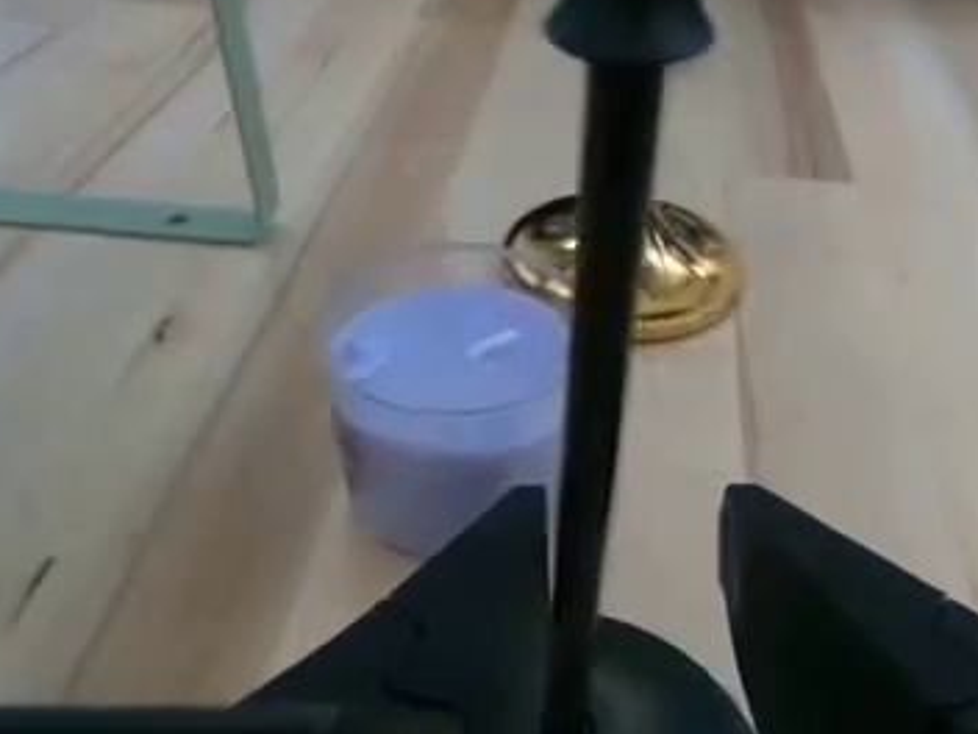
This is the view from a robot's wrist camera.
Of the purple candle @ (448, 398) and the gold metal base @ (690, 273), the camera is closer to the purple candle.
